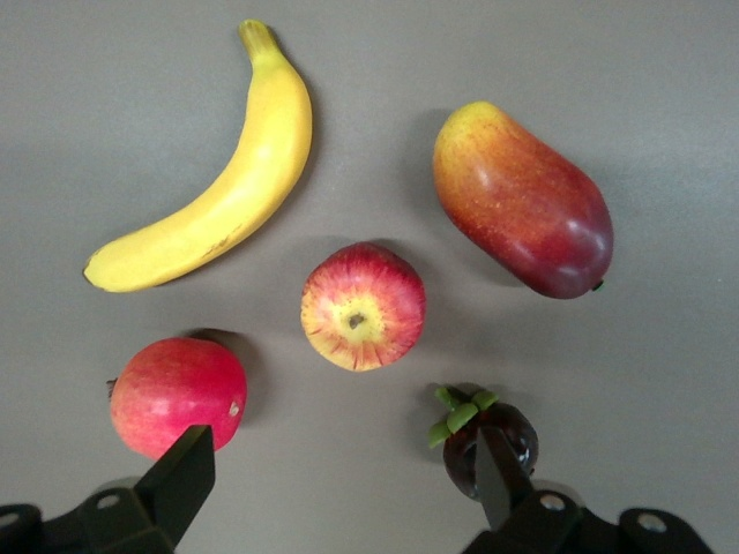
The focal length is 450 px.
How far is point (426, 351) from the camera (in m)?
0.304
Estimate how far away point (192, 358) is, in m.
0.268
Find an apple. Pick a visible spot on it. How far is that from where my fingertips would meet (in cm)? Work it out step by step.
Where the fingertips would meet: pixel (345, 451), depth ≈ 16.4 cm
Apple: pixel (363, 306), depth ≈ 23.7 cm
Forward = object depth - fingertip depth = 23.7 - 16.4 = 7.3 cm
Right of the fingertips ≈ 0.5 cm
Down from the fingertips ≈ -4.9 cm
Distance = √(forward² + right² + down²) = √(7.3² + 0.5² + (-4.9)²) = 8.8 cm
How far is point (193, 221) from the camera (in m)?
0.258
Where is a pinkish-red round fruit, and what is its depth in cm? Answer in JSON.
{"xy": [183, 381], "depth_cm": 25.6}
